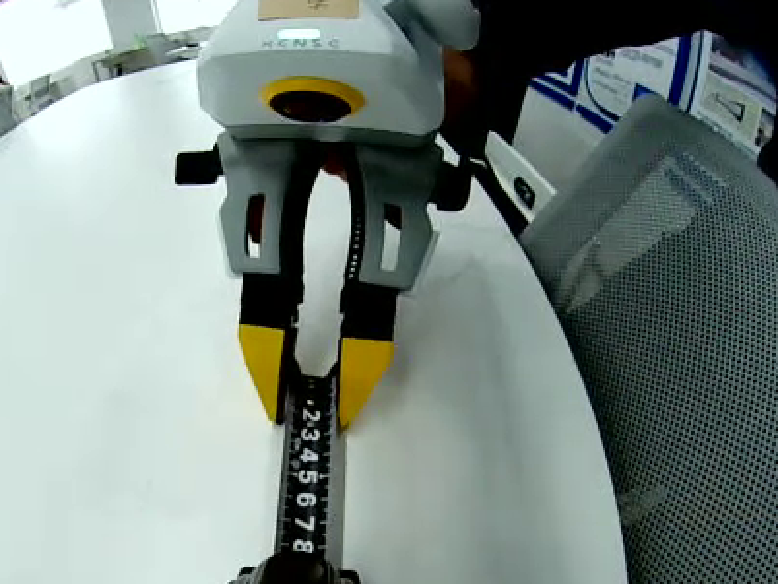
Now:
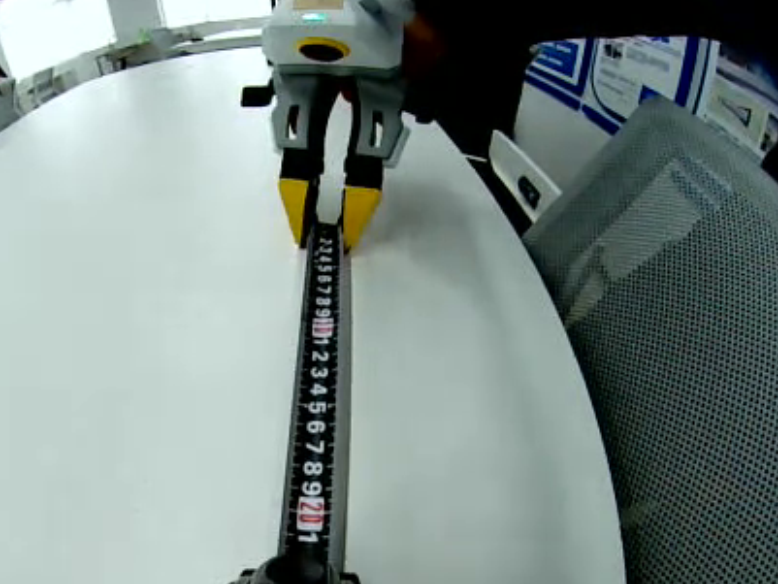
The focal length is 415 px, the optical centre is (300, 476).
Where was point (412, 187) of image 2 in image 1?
hidden
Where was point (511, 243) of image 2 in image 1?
[506, 243]
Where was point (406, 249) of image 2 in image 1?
hidden
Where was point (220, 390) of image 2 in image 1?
[217, 393]
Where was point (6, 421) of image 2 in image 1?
[6, 426]
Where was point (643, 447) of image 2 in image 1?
[641, 443]
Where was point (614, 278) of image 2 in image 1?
[609, 275]
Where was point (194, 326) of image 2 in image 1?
[192, 330]
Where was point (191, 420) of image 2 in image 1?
[188, 422]
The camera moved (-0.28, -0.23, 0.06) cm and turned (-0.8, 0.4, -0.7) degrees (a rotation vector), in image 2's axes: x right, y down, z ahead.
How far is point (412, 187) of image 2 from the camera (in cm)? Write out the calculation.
Same point in image 1: hidden, so can't triangulate
Estimated depth ≈ 29.6 cm
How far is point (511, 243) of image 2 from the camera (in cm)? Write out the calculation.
Same point in image 1: (506, 243)
Lens distortion: too large to triangulate
Estimated depth ≈ 26.3 cm
